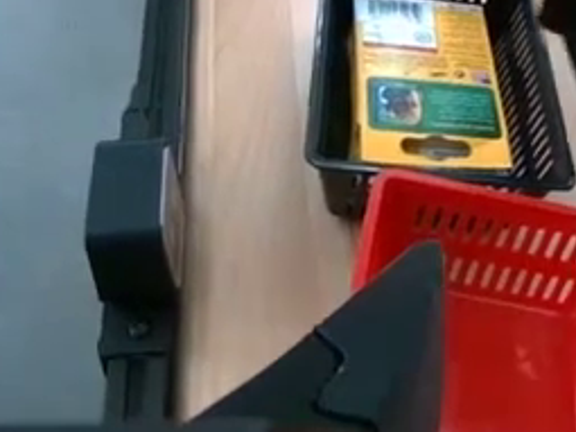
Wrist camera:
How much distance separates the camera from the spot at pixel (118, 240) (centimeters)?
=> 26.8cm
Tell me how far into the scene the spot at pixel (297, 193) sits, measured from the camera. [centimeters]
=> 34.9cm
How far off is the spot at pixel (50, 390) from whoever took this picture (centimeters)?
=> 117.2cm
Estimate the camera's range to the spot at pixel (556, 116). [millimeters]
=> 315mm
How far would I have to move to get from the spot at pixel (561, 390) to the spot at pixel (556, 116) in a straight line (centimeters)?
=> 12.0cm
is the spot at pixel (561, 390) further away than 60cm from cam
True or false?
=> false
